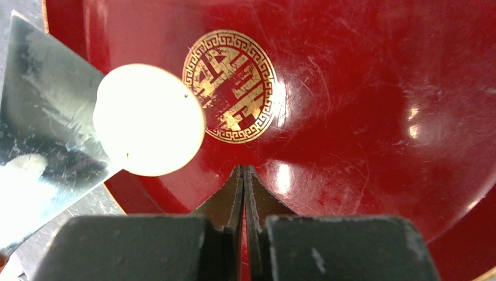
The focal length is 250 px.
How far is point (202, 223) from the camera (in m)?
0.035
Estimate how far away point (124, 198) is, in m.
0.221
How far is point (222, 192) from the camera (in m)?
0.099
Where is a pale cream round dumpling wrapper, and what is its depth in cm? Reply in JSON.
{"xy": [148, 119], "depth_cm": 11.4}
